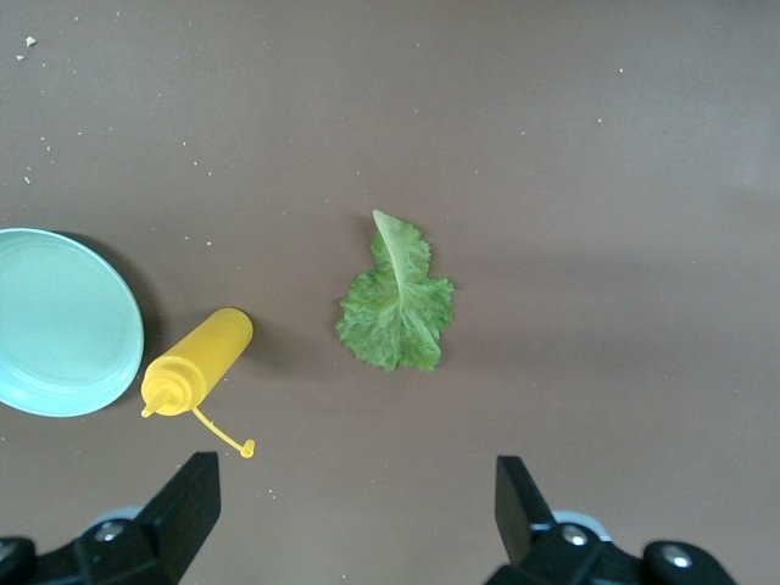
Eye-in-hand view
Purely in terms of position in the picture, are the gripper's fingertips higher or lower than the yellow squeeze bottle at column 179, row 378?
lower

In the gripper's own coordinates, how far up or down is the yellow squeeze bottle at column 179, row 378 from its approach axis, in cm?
down by 2.4 cm

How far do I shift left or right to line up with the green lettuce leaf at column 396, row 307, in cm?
right by 1.7 cm

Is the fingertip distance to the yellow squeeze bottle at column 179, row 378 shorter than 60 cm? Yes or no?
yes

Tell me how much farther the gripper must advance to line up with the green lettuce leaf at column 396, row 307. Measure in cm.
30.6 cm

